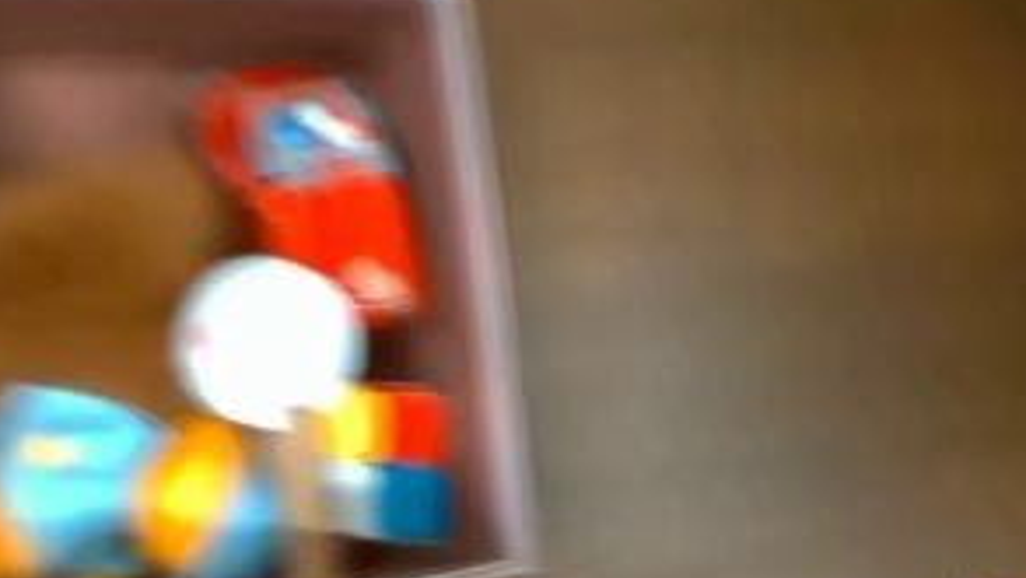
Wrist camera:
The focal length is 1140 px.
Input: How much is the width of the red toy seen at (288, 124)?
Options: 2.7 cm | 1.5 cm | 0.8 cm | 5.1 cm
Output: 5.1 cm
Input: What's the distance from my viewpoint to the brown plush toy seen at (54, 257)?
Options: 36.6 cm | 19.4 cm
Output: 36.6 cm
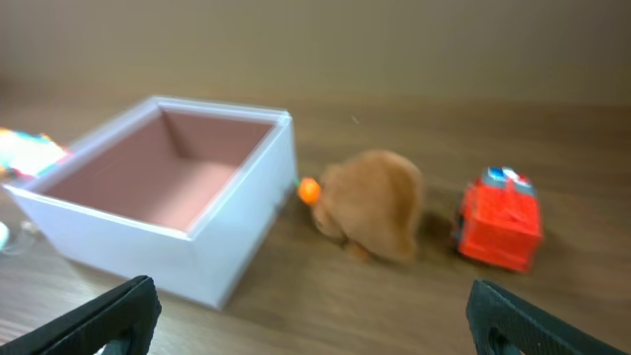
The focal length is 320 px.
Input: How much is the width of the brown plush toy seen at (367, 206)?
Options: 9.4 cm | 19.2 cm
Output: 9.4 cm
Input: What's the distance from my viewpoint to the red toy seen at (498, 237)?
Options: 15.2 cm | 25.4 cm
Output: 25.4 cm
